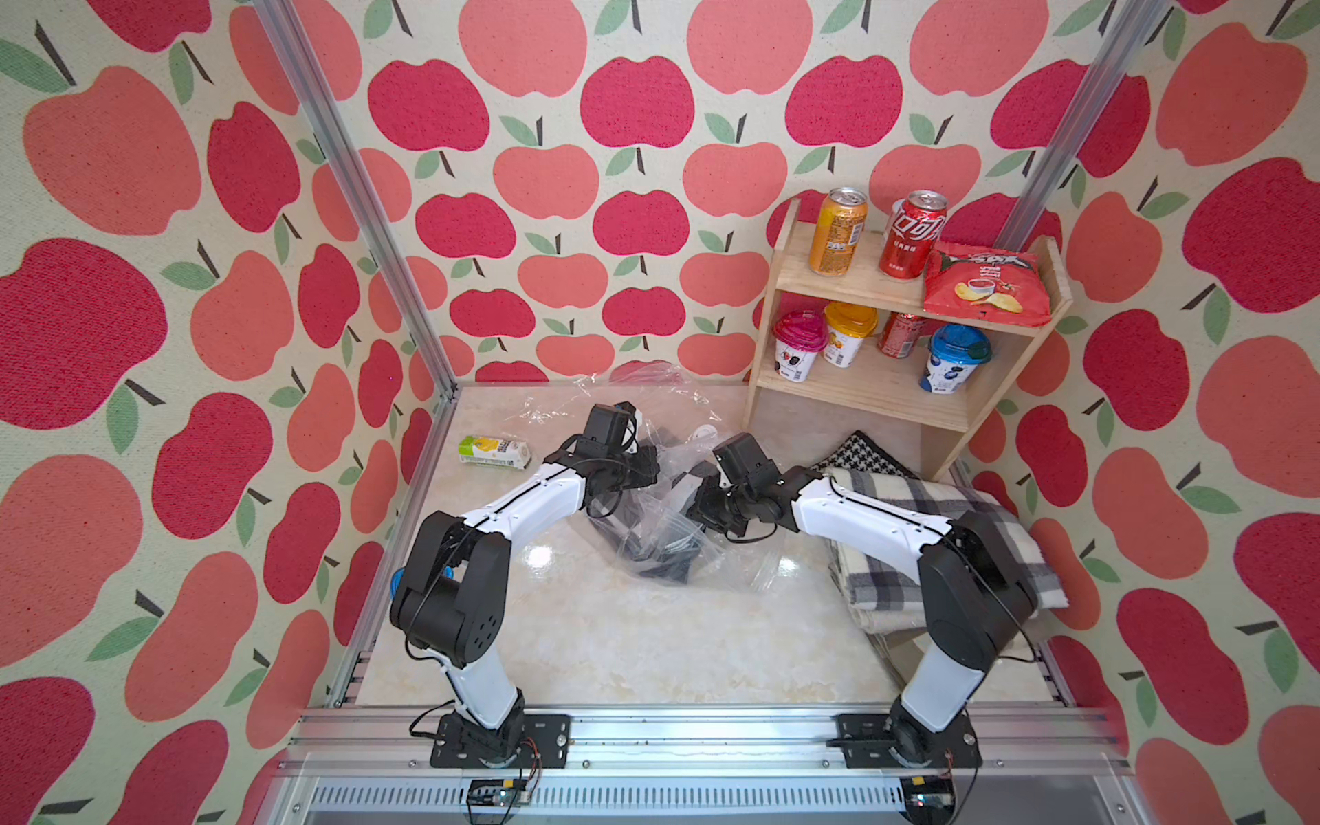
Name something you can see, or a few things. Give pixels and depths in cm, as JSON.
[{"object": "red can lower shelf", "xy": [898, 335], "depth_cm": 93.0}, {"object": "pink lid cup", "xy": [798, 335], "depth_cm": 86.8}, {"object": "yellow lid cup", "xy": [848, 324], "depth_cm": 89.5}, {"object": "blue lid cup on shelf", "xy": [955, 349], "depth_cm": 83.8}, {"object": "wooden two-tier shelf", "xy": [929, 350], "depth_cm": 86.5}, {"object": "red chips bag", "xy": [1019, 290], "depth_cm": 70.1}]
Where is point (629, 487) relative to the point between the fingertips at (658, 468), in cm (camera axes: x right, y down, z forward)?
-4.9, 2.5, -8.7
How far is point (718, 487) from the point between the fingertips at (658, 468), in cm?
14.6
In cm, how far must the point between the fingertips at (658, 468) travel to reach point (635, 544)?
15.2
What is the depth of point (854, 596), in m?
0.801
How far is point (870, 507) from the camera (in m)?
0.571
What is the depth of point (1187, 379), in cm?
63.9
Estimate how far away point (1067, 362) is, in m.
0.834
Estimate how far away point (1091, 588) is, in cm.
78.6
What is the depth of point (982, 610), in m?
0.471
